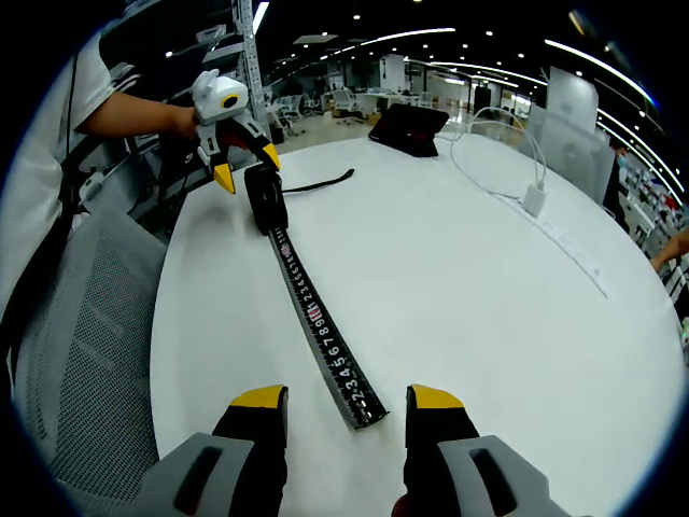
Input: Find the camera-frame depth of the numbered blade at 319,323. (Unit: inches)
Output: Around 7.4 in
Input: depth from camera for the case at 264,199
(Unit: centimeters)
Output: Around 26.3 cm
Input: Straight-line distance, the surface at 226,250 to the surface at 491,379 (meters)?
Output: Around 0.335 m
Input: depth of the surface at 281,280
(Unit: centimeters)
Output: Around 23.4 cm
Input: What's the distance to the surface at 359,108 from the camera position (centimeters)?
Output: Around 358.0 cm
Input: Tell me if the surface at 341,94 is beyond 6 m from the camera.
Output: No
